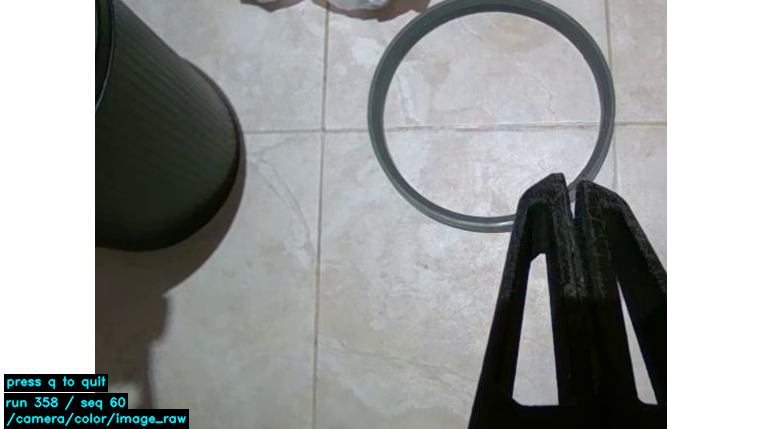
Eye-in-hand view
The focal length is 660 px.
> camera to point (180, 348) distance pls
71.8 centimeters
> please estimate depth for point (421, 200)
68.8 centimeters
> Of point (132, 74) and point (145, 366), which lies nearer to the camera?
point (132, 74)
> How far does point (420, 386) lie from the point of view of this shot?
65.6 centimeters
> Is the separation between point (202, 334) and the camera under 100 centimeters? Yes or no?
yes
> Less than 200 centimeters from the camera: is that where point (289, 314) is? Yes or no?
yes
